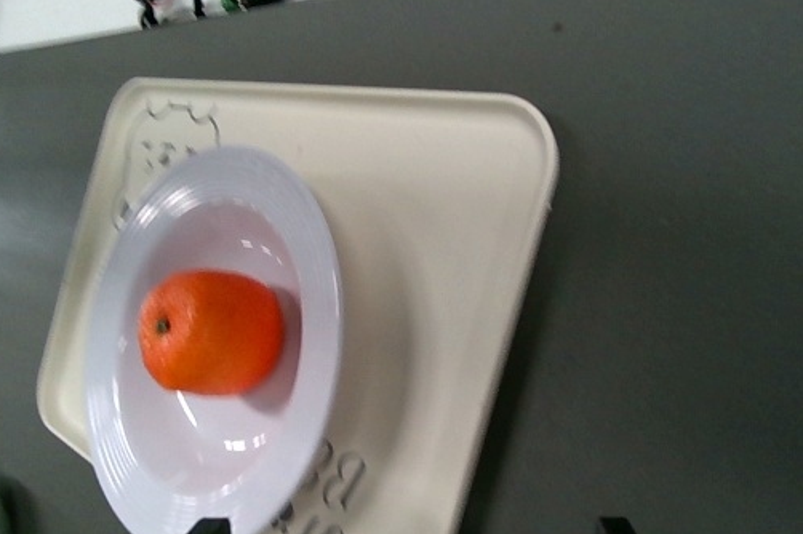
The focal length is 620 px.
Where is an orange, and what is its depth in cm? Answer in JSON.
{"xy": [211, 333], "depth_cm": 30.3}
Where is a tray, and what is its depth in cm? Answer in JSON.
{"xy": [432, 183], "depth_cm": 30.1}
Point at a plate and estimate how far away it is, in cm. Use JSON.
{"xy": [179, 458], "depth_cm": 38.2}
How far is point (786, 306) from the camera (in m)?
0.213
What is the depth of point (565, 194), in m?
0.264
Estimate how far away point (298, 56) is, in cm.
37.4
